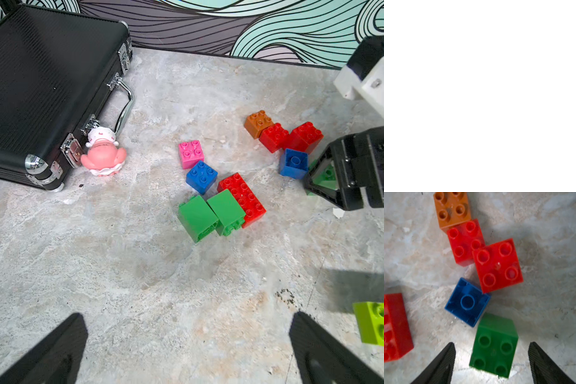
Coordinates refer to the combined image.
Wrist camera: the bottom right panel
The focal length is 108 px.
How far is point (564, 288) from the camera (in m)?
0.11
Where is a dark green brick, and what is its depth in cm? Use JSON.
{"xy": [494, 356], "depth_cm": 7.9}
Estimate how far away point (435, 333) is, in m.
0.12
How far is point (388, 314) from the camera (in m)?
0.11
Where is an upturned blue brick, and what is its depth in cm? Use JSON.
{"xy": [467, 301], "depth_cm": 10.3}
